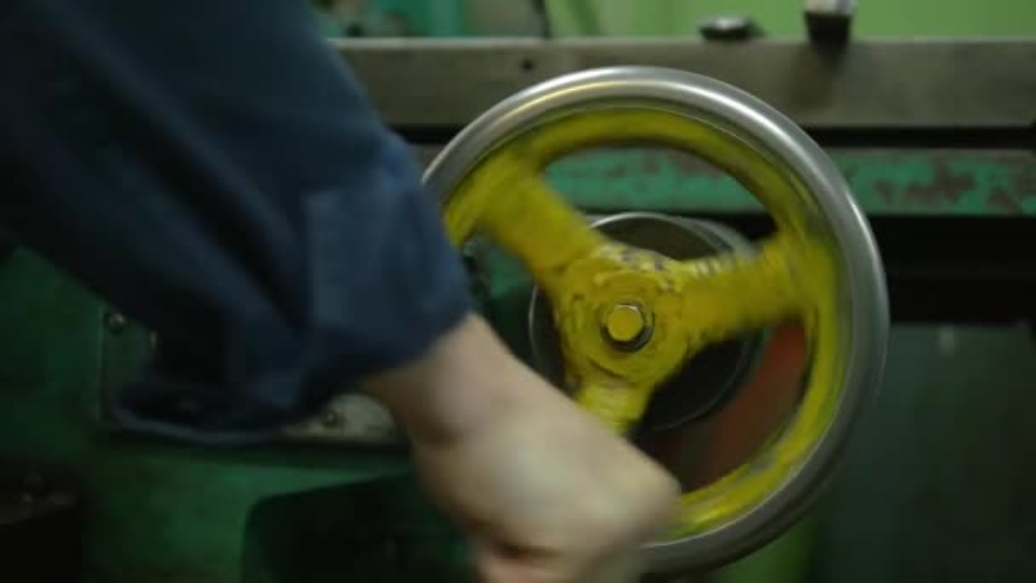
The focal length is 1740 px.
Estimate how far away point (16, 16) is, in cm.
55.7
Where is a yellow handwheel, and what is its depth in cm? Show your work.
Pixel: (696, 295)
Endpoints: (532, 87), (832, 462)
Span in pixels = √((832 - 532)² + (462 - 87)²) = 480 px
True span ≈ 23.5 cm
Distance from the camera = focal length × true span / span in pixels = 1740 × 23.5 / 480 = 85.2 cm
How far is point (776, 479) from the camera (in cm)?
82.7
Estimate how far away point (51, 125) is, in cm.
56.0
